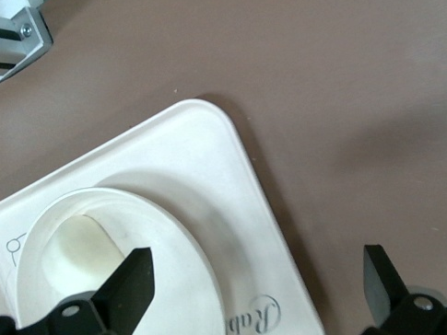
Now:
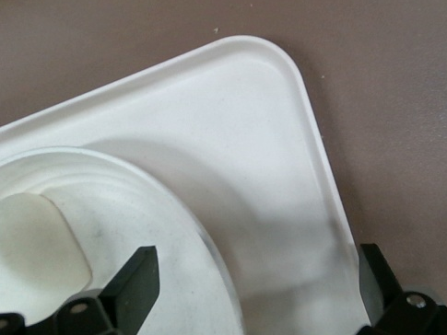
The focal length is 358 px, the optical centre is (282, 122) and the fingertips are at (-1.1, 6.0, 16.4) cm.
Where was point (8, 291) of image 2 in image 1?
[77, 279]
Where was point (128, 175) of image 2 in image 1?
[134, 199]
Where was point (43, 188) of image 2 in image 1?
[85, 210]
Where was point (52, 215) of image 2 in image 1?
[94, 228]
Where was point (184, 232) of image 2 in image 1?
[177, 230]
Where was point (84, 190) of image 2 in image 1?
[111, 209]
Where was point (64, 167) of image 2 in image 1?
[95, 197]
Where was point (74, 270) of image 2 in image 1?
[115, 260]
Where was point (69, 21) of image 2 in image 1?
[76, 93]
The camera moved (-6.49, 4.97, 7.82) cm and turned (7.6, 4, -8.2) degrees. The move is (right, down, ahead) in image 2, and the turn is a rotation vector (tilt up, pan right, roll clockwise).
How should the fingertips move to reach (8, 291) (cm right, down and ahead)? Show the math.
In image 1: (77, 279)
Lens distortion: small
Without the rotation = (77, 279) rotated by (-7.6, -4, 8.2) degrees = (0, 311)
Shift in y = 311 - 291 = 20 px
Pixels from centre = 311 - 122 = 189 px
Depth = (focal length × move down - pixels from centre × move ahead) / shift = (358 × 4.97 - 189 × 7.82) / 20 = (1779.26 - 1477.98) / 20 = 301.28 / 20 = 15.1 cm
Right of the camera = (x - centre x) × depth / focal length = (8 - 282) × 15.1 / 358 = -11.6 cm
Down from the camera = (y - centre y) × depth / focal length = (291 - 122) × 15.1 / 358 = 7.1 cm
Offset = (right, down, depth) - fingertips = (-11.6, 7.1, 15.1) - (-1.1, 6.0, 16.4) = (-10.5, 1.1, -1.3) cm
Is that point where the fingertips would close? no
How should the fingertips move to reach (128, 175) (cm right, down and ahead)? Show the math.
In image 1: (134, 199)
Lens distortion: small
Without the rotation = (134, 199) rotated by (-7.6, -4, 8.2) degrees = (84, 228)
Shift in y = 228 - 175 = 53 px
Pixels from centre = 228 - 122 = 106 px
Depth = (focal length × move down - pixels from centre × move ahead) / shift = (358 × 4.97 - 106 × 7.82) / 53 = (1779.26 - 828.92) / 53 = 950.34 / 53 = 17.9 cm
Right of the camera = (x - centre x) × depth / focal length = (128 - 282) × 17.9 / 358 = -7.7 cm
Down from the camera = (y - centre y) × depth / focal length = (175 - 122) × 17.9 / 358 = 2.6 cm
Offset = (right, down, depth) - fingertips = (-7.7, 2.6, 17.9) - (-1.1, 6.0, 16.4) = (-6.6, -3.4, 1.5) cm
Is that point where the fingertips would close? no
